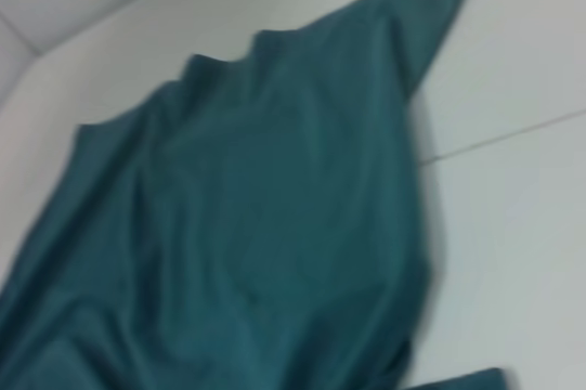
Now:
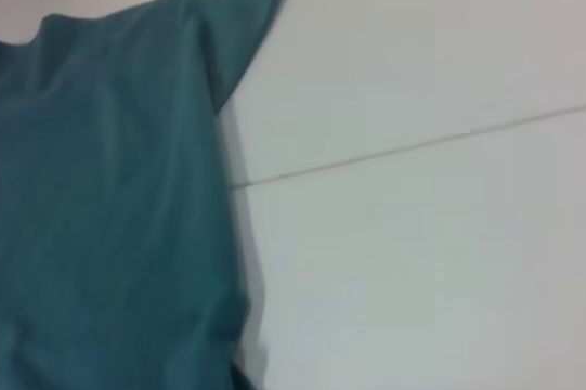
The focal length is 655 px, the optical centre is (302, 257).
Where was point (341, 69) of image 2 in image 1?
[527, 46]
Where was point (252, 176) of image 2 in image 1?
[442, 150]
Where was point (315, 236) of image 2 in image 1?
[501, 204]
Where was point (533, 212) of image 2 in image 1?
out of view
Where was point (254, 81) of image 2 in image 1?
[441, 68]
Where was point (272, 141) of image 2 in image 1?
[459, 121]
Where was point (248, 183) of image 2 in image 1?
[438, 157]
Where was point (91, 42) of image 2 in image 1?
[294, 52]
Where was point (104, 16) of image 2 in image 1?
[305, 26]
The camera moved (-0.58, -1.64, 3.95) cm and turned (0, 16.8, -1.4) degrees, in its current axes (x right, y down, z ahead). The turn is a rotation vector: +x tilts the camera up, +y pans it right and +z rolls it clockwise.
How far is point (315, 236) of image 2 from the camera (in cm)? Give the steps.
In image 1: (501, 204)
Lens distortion: small
Corrected for the turn = (501, 204) rotated by (0, -16.8, 1.4) degrees = (304, 209)
Shift in y = 209 - 236 = -27 px
Pixels from centre = 209 - 257 = -48 px
Depth = (focal length × move down - pixels from centre × move ahead) / shift = (655 × (-1.64) - (-48) × 3.95) / (-27) = (-1074.2 - (-189.6)) / (-27) = -884.6 / (-27) = 32.8 cm
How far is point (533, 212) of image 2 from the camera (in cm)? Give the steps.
In image 1: out of view, so can't triangulate
Depth ≈ 28.7 cm
